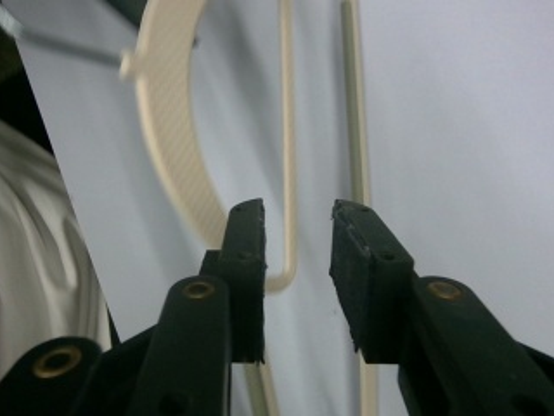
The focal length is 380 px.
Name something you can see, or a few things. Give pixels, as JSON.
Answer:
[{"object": "hanger", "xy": [286, 130]}]

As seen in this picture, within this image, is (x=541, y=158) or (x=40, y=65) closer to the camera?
(x=541, y=158)

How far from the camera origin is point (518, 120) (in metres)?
0.209

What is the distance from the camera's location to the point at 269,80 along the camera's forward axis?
0.222 meters

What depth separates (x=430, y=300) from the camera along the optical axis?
0.227 feet

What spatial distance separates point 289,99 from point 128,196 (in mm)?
111

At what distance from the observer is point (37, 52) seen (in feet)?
0.771

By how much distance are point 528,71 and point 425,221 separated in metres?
0.102

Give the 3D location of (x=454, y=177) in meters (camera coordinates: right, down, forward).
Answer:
(0.097, -0.017, 0.209)

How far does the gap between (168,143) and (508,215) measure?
186mm

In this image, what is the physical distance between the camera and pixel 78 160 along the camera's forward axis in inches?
8.89

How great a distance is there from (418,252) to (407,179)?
0.040 meters

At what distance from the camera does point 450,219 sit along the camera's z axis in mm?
207

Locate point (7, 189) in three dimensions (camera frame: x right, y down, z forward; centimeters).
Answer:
(-19.1, -1.3, 25.9)

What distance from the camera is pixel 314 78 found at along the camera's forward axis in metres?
0.220

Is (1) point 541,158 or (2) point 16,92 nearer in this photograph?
(1) point 541,158

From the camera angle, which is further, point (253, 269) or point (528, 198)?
point (528, 198)

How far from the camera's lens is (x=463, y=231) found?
20.5 cm
